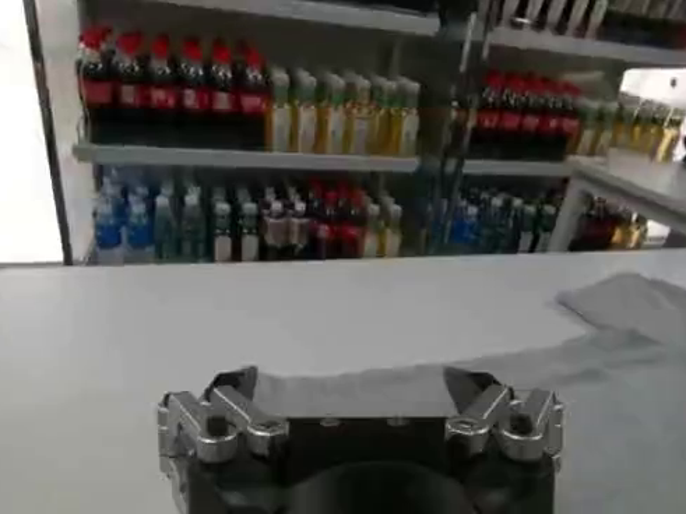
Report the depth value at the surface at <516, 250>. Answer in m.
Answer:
From the viewpoint of this photo, the surface at <516, 250> is 1.572 meters away.
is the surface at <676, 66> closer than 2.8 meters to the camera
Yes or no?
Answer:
Yes
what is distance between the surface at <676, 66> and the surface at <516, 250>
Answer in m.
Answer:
A string stretched from the surface at <676, 66> to the surface at <516, 250> would measure 0.786 meters.
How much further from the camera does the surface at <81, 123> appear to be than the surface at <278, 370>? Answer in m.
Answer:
The surface at <81, 123> sits deeper in the scene than the surface at <278, 370>, by 0.734 meters.
